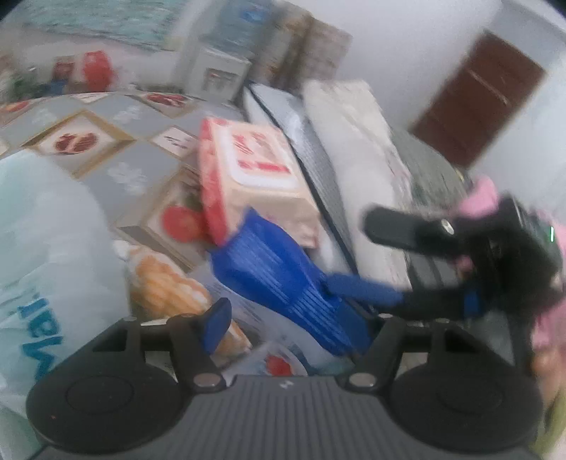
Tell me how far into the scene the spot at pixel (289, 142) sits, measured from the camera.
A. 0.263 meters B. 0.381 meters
B. 0.381 meters
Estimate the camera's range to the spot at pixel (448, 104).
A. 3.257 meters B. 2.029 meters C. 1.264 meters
B. 2.029 meters
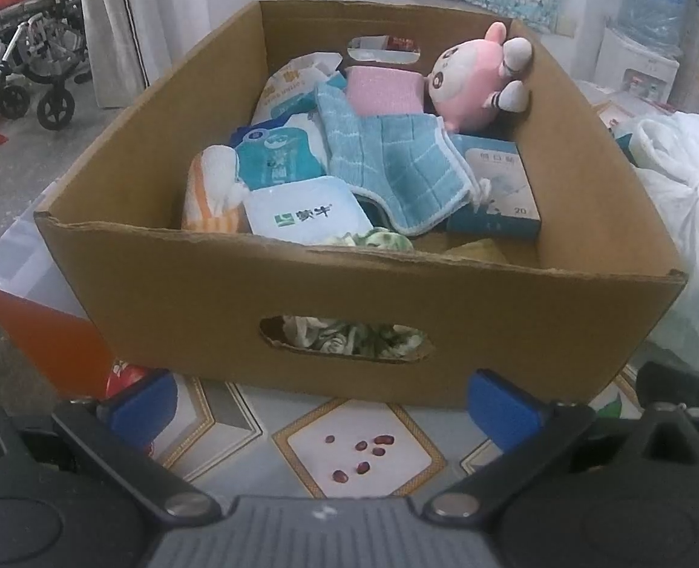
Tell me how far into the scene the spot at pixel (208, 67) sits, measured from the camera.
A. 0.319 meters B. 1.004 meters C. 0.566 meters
A. 0.319 meters
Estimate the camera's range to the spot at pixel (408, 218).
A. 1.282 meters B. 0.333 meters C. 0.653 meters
B. 0.333 meters
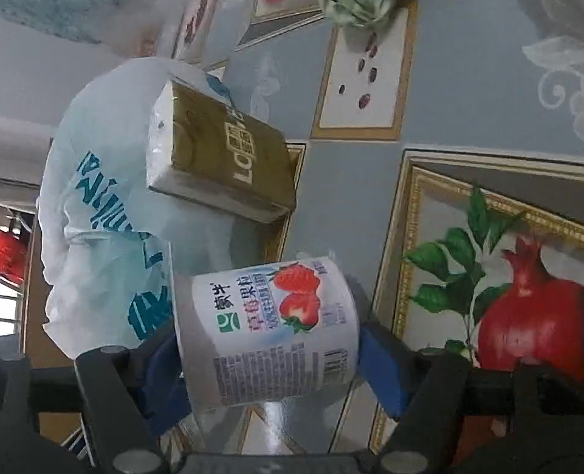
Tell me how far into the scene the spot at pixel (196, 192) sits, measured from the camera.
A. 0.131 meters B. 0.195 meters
B. 0.195 meters
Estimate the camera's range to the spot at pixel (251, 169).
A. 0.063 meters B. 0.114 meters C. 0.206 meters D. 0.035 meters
C. 0.206 meters
